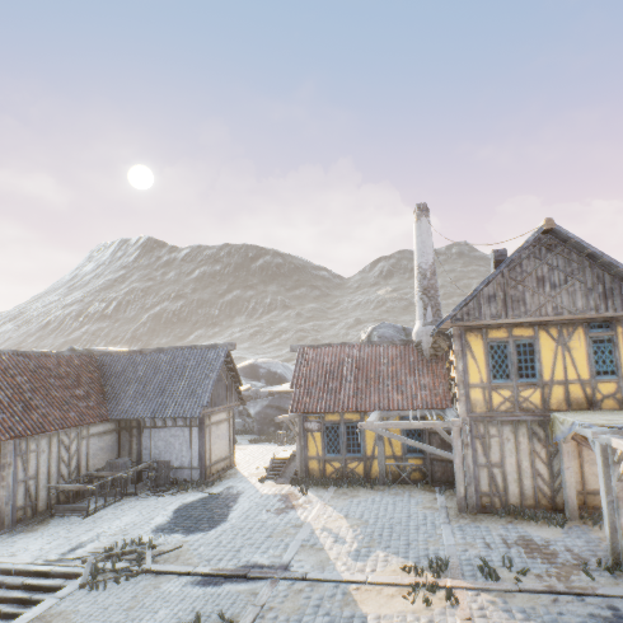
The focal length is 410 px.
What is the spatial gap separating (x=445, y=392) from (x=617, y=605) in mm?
8977

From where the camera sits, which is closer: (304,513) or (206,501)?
(304,513)

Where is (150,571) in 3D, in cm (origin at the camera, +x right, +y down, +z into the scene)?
(-388, 637, 1002)

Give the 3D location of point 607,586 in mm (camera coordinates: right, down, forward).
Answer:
(6190, 5790, 8043)

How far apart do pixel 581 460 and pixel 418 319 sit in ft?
27.4

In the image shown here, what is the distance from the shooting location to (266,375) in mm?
41489

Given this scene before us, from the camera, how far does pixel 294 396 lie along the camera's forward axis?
1753 cm

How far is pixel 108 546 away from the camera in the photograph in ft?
39.1

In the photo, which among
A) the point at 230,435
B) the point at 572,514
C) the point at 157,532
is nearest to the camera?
the point at 572,514

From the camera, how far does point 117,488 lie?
53.5ft

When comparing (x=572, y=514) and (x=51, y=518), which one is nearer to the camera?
(x=572, y=514)

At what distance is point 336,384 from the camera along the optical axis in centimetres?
1768

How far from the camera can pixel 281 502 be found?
576 inches

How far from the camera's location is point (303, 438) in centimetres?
1718

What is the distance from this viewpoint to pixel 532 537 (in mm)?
10515

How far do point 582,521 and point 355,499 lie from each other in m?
7.09

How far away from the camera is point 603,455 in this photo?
29.7ft

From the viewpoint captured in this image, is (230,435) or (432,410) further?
(230,435)

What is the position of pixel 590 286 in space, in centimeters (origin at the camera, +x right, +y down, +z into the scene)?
(865, -71, 1211)

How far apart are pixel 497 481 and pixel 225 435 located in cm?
1250

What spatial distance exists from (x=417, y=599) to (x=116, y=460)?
1418cm

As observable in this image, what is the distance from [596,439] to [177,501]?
553 inches

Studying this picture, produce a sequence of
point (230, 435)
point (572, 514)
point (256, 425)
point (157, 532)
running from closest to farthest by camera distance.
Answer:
point (572, 514), point (157, 532), point (230, 435), point (256, 425)
